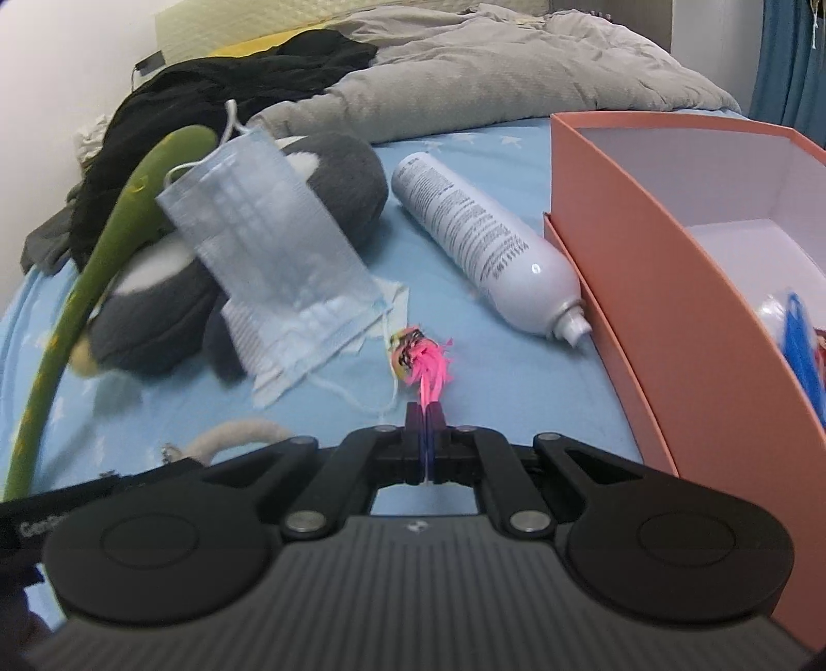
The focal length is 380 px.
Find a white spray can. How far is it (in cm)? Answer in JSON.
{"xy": [531, 285], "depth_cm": 22.8}
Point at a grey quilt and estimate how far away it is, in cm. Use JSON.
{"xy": [443, 73], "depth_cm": 43.6}
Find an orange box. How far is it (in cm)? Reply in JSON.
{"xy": [664, 294], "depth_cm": 14.8}
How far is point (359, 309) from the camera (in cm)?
28.2
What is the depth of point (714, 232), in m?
0.290
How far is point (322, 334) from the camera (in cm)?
27.2
